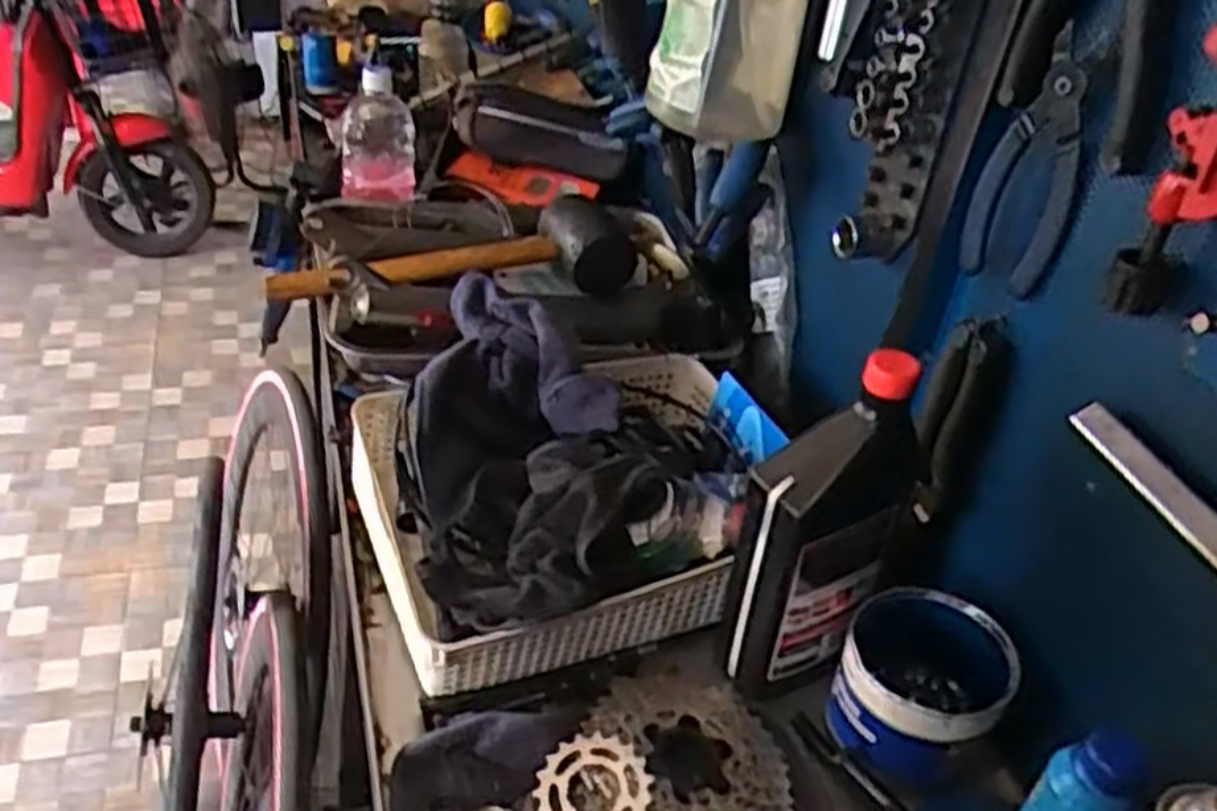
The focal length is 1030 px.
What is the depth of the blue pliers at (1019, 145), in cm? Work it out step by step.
Edges: (1072, 25), (973, 274)
Actual size parallel to the image plane ≈ 16.3 cm
Apparent size = √((1072 - 973)² + (274 - 25)²) = 268 px
Distance = focal length · actual size / apparent size = 1030 · 16.3 / 268 = 62.6 cm
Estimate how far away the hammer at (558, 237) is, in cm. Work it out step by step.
Edges: (268, 276), (634, 272)
Actual size parallel to the image plane ≈ 33.6 cm
Apparent size = √((634 - 268)² + (276 - 272)²) = 366 px
Distance = focal length · actual size / apparent size = 1030 · 33.6 / 366 = 94.6 cm
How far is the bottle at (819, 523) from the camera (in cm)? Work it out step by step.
Edges: (875, 348), (790, 687)
Actual size parallel to the image plane ≈ 23.0 cm
Apparent size = √((875 - 790)² + (687 - 348)²) = 349 px
Distance = focal length · actual size / apparent size = 1030 · 23.0 / 349 = 67.9 cm
